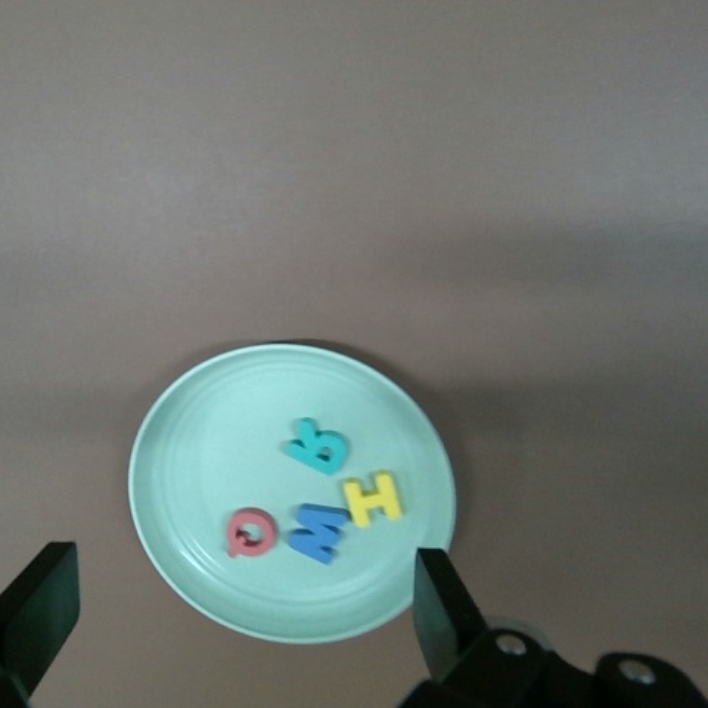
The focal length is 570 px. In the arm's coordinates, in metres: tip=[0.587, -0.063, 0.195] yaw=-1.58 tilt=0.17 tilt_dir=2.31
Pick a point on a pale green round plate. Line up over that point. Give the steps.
Pale green round plate: at (211, 457)
Going straight down, the gripper lands at: (307, 396)
Error right in the image ≈ -0.063 m
Error up in the image ≈ -0.043 m
Image right, in the arm's axes = (cos(yaw), sin(yaw)) = (cos(-1.58), sin(-1.58)) = (-0.009, -1.000)
Image up, in the arm's axes = (-sin(yaw), cos(yaw)) = (1.000, -0.009)
Move = error right · image right + error up · image up = -0.063 · (-0.009, -1.000) + (-0.043) · (1.000, -0.009) = (-0.042, 0.063) m
Goal = tip + move = (0.587, -0.063) + (-0.042, 0.063) = (0.545, 0.000) m
Length of the move = √((-0.042)² + 0.063²) = 0.076 m
Lined up before moving (within 0.02 m)? 0.076 ≥ 0.02, so no
